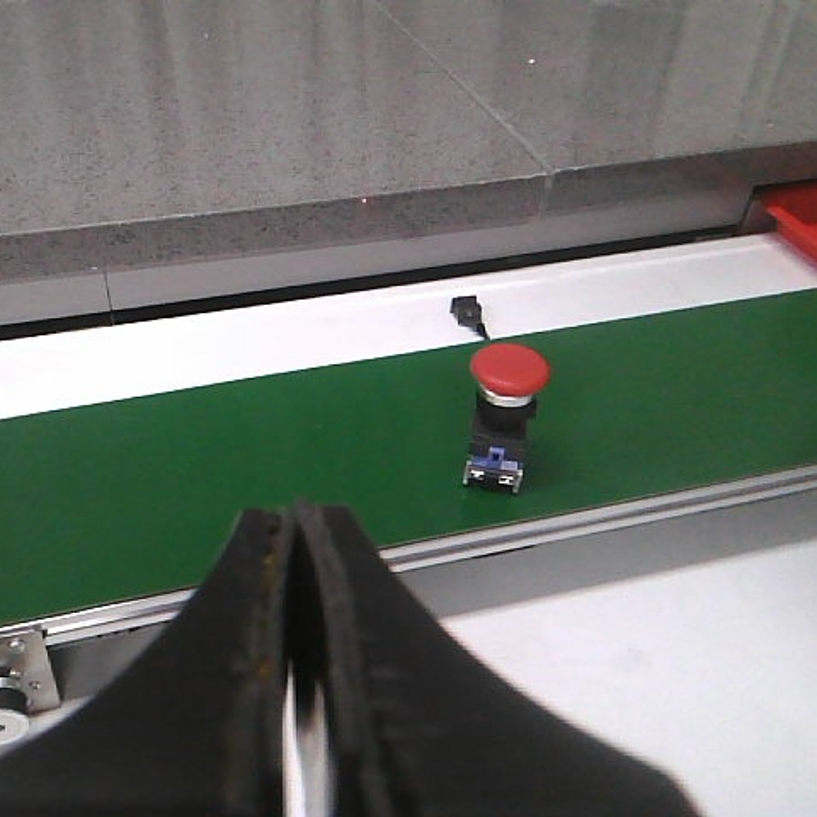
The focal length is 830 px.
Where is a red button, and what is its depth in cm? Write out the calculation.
Location: (506, 371)
Edges: (470, 368), (550, 373)
Span in pixels = √((550 − 470)² + (373 − 368)²) = 80 px
True span ≈ 3.8 cm
Distance from the camera = focal length × true span / span in pixels = 830 × 3.8 / 80 = 39.4 cm
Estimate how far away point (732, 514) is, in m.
0.523
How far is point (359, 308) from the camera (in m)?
0.705
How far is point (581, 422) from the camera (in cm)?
48.8
